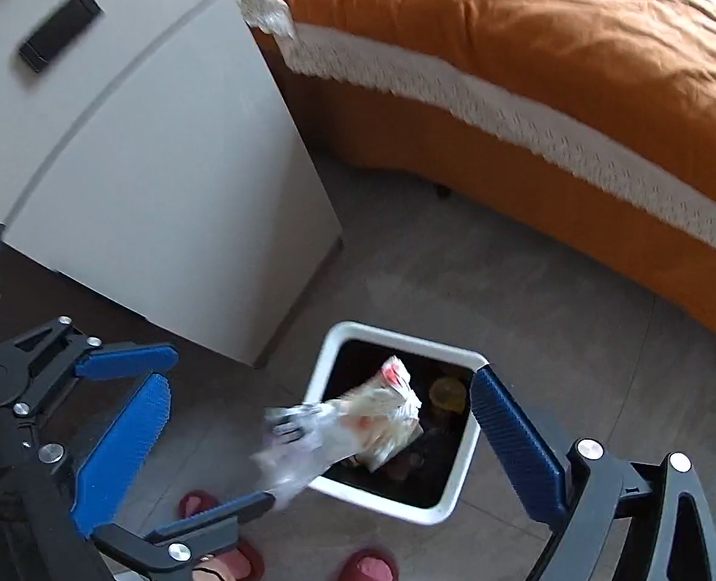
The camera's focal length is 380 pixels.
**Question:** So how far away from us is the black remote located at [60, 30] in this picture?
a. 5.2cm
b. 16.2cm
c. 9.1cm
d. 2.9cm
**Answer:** b.

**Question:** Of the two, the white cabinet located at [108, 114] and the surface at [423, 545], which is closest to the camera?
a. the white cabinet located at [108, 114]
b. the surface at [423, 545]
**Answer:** a.

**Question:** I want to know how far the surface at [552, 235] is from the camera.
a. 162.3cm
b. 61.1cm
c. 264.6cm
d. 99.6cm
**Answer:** b.

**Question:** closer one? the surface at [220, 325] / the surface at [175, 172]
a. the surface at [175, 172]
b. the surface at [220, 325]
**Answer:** a.

